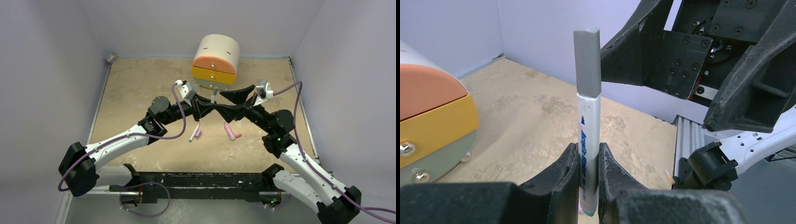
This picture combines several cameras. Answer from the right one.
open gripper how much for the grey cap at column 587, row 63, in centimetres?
1.1 cm

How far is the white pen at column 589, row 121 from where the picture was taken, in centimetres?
10.4 cm

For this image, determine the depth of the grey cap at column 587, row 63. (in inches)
3.6 in

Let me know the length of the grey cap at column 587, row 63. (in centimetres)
3.1 cm

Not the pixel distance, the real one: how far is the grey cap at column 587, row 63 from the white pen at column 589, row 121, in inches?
1.2 in

